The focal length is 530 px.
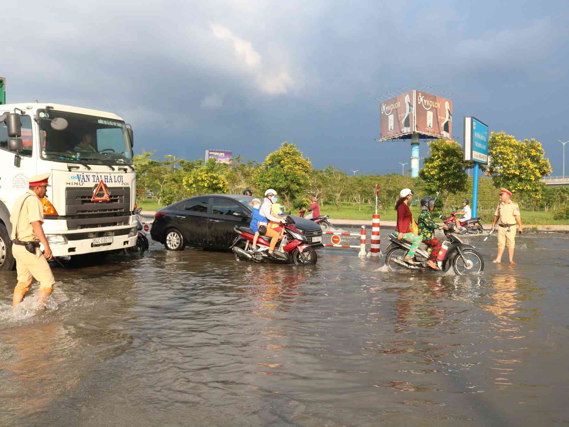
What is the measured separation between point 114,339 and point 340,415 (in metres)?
3.07

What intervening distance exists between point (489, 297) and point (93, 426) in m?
6.69

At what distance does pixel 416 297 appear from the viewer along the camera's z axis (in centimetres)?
858

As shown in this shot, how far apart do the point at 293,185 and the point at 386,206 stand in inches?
479

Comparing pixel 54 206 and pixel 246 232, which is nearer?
pixel 54 206

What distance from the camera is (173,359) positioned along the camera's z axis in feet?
17.3

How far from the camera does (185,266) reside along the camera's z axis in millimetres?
12158

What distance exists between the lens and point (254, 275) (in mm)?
10959

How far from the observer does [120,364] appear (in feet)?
16.7

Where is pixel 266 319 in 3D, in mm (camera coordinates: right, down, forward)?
(-239, 1390, 6992)

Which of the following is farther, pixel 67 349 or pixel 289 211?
pixel 289 211

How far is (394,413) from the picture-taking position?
3969 millimetres

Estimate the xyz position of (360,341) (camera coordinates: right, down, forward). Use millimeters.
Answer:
(841, 1423, 5912)

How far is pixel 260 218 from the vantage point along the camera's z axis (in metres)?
12.8

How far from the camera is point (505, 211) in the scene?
41.7ft

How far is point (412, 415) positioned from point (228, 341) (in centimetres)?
253

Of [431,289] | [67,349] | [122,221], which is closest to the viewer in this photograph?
[67,349]

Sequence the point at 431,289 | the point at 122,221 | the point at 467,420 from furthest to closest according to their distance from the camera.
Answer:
the point at 122,221, the point at 431,289, the point at 467,420

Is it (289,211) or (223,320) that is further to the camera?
(289,211)

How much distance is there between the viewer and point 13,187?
10018 millimetres

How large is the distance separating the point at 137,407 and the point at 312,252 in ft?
28.5

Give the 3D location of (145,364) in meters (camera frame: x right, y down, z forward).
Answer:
(-1.33, 1.44, 5.11)

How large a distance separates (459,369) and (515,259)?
1009cm
